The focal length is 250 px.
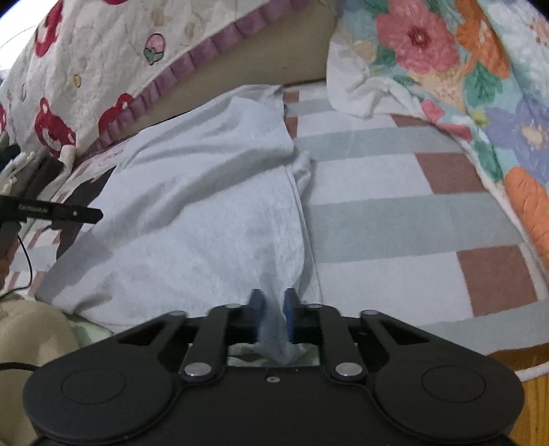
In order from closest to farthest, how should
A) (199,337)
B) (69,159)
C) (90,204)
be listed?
(199,337) → (90,204) → (69,159)

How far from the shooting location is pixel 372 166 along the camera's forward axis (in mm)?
239

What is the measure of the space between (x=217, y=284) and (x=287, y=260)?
5.0 cm

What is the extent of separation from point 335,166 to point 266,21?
0.34 meters

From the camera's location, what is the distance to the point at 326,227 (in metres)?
0.21

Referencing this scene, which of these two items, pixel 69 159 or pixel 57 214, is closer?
pixel 57 214

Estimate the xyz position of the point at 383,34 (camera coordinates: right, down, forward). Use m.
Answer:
(0.194, -0.353, 0.309)

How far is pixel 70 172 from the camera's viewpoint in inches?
24.80

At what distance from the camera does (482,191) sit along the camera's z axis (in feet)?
0.59

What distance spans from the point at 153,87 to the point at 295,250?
1.841ft

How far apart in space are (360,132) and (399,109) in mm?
90

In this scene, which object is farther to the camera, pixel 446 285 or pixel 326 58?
pixel 326 58

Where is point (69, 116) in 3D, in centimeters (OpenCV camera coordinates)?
(-62.9, -37.9, 54.3)

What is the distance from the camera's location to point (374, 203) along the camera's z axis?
20.8cm

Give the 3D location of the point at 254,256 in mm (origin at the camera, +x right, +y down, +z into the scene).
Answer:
(-12, 12, 174)

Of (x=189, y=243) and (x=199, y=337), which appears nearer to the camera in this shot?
(x=199, y=337)

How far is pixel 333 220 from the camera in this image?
0.687 ft

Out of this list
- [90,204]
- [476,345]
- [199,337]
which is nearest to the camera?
[199,337]

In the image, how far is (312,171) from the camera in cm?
25.8

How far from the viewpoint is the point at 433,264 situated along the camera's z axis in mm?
157

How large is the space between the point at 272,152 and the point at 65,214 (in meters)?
0.25

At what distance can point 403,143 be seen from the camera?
25.0cm

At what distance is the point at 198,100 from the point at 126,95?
202mm
